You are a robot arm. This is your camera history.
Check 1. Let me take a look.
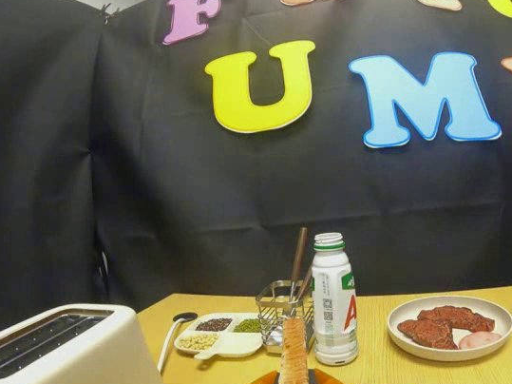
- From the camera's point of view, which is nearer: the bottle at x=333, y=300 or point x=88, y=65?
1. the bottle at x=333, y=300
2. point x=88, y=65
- 1. the bottle at x=333, y=300
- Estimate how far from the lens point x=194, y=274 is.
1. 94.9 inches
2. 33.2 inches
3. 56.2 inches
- 2. 33.2 inches
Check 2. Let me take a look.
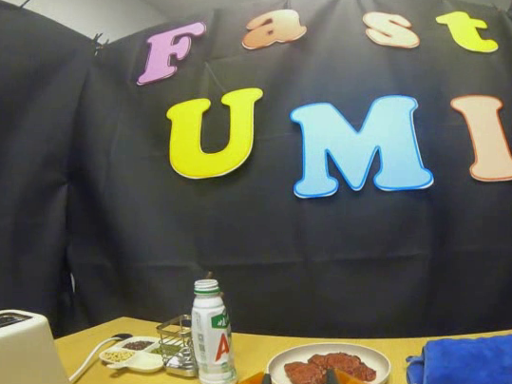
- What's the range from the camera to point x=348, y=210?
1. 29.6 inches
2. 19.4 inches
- 1. 29.6 inches
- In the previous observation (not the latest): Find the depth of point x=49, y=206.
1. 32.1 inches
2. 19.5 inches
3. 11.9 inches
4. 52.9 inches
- 1. 32.1 inches
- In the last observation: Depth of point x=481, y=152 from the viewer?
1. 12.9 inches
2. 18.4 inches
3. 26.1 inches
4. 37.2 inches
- 3. 26.1 inches
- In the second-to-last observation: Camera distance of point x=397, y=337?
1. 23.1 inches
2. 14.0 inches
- 2. 14.0 inches
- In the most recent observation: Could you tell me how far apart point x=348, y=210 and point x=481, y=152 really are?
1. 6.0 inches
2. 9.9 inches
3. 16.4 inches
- 3. 16.4 inches
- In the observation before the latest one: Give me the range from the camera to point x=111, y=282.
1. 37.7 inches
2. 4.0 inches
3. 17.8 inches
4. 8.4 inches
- 1. 37.7 inches
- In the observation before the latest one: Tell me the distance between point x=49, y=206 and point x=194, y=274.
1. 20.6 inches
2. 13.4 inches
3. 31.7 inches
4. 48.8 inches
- 1. 20.6 inches
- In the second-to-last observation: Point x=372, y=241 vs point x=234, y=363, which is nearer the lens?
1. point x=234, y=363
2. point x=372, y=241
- 1. point x=234, y=363
